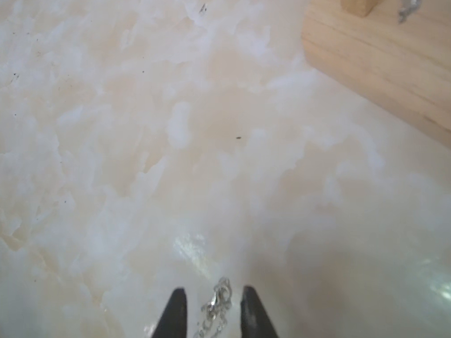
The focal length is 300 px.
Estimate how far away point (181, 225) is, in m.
0.144
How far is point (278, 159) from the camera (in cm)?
13.5
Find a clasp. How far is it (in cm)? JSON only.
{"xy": [221, 296], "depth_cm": 12.7}
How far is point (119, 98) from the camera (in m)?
0.190
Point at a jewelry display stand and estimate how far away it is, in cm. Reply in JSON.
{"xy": [441, 57], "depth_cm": 10.9}
